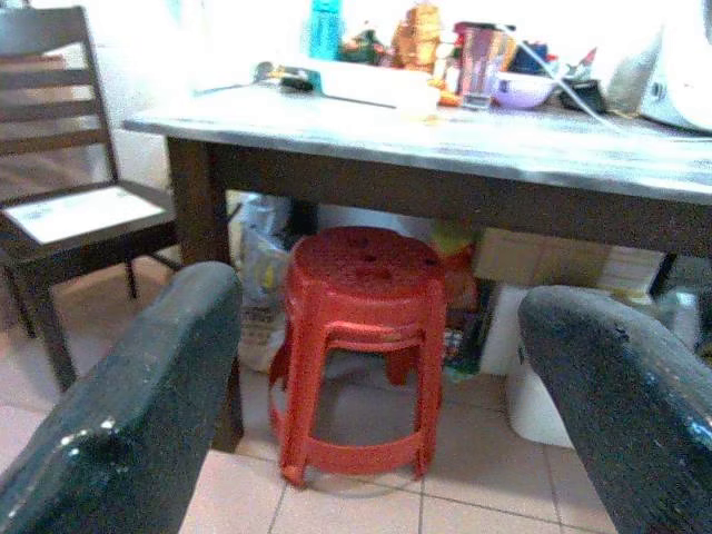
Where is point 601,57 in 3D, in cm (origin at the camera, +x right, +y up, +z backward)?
(56.7, 49.2, -106.9)

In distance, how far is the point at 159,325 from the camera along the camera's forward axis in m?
0.07

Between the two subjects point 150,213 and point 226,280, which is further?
point 150,213

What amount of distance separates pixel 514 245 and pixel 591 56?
48.1 cm

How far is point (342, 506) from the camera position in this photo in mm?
888

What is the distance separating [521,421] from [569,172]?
69.3cm

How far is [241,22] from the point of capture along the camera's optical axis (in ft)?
3.67

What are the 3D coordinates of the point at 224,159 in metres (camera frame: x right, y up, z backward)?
(-0.195, 0.152, -0.650)

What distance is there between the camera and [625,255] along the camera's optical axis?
107.9cm

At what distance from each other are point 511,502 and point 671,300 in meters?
0.65

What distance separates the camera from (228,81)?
1.19 m

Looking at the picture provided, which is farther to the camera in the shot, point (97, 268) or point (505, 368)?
point (505, 368)

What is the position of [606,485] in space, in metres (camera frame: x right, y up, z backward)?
(0.041, -0.037, -0.076)

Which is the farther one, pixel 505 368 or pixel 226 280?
pixel 505 368

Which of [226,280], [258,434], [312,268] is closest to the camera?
[226,280]

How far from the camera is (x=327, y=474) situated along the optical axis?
0.95 meters

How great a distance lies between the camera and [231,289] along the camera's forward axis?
0.09 meters

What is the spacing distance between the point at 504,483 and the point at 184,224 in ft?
2.68

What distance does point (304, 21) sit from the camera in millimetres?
1116

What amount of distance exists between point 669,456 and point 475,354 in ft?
4.08

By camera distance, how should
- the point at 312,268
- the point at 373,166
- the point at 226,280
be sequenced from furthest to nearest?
1. the point at 312,268
2. the point at 373,166
3. the point at 226,280

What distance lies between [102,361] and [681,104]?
43.16 inches

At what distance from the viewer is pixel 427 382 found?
837 millimetres
